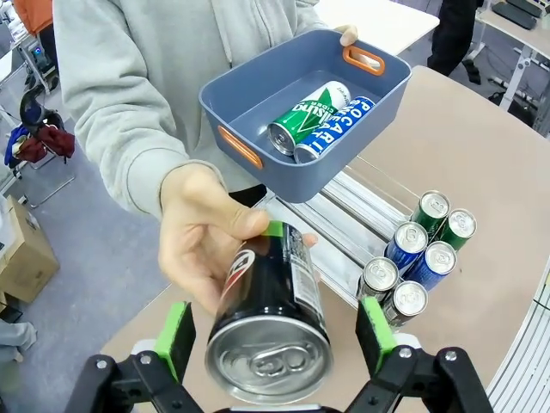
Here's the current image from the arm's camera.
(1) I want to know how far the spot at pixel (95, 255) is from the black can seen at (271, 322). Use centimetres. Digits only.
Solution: 193.3
